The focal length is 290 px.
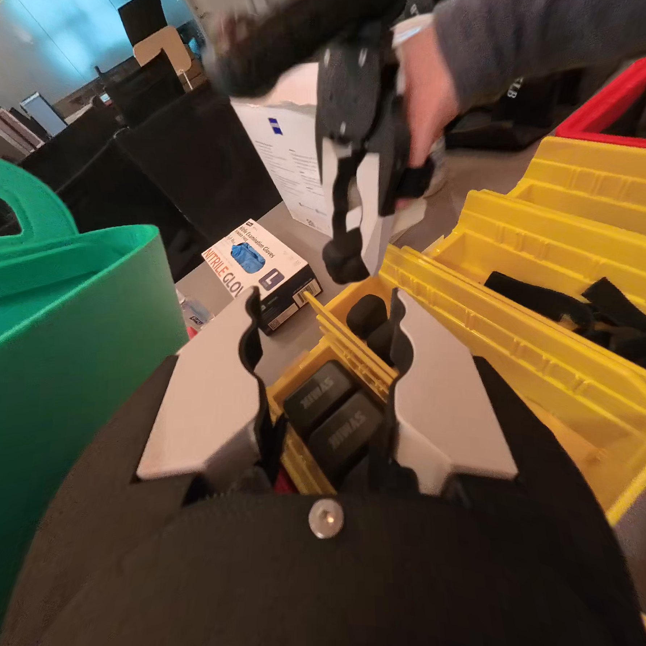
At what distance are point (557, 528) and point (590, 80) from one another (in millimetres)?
717

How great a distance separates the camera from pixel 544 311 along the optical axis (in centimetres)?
29.3

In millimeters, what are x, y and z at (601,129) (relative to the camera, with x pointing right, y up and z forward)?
(334, 231, 337)

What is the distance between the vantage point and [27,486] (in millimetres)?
71

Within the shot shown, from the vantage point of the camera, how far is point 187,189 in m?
0.66

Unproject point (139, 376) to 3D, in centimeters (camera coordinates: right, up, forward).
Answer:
(-8.0, -2.3, 13.0)

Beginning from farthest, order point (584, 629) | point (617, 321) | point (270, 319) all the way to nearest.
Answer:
point (270, 319)
point (617, 321)
point (584, 629)

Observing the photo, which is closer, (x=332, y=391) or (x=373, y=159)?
(x=373, y=159)

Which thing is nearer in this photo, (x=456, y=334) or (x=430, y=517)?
(x=430, y=517)

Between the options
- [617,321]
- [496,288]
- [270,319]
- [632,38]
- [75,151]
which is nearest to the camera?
[632,38]

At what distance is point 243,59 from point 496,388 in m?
0.18

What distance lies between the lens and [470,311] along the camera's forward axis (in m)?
0.26

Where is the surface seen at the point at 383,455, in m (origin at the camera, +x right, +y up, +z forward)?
(0.050, -0.107, 0.234)

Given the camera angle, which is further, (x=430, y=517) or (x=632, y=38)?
(x=632, y=38)

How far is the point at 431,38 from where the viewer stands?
18.1cm

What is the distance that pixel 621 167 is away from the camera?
0.910 feet

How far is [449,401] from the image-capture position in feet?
0.25

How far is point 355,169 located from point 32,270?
0.27 metres

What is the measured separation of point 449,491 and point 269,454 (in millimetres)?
179

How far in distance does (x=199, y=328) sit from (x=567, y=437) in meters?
0.50

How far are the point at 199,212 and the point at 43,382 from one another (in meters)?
0.69

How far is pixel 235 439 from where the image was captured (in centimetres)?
6.8

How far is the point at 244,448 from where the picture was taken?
6.8 centimetres
